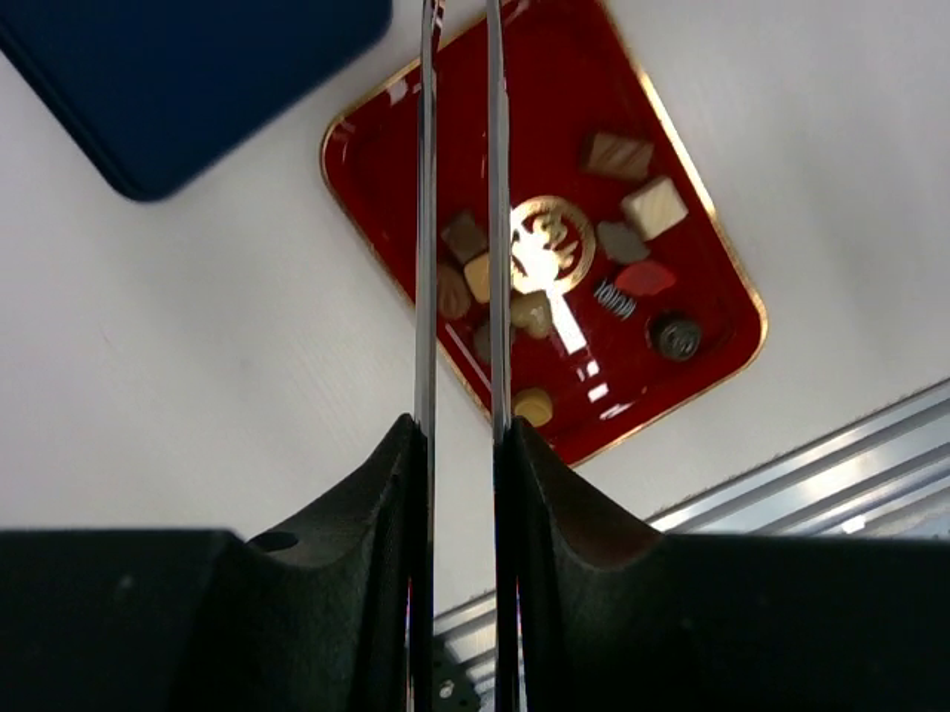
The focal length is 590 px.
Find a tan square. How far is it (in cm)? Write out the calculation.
Pixel: (655, 208)
Edge pixels: (631, 222), (677, 195)
Size in pixels = sqrt((677 - 631)^2 + (222 - 195)^2) = 53 px
Actual size ≈ 2.8 cm
Depth = focal length * actual size / size in pixels = 590 * 2.8 / 53 = 31.2 cm
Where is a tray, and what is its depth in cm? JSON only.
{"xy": [575, 85], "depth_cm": 31.1}
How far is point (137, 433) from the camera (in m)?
0.37
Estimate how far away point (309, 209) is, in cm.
33.1
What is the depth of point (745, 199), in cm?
32.9
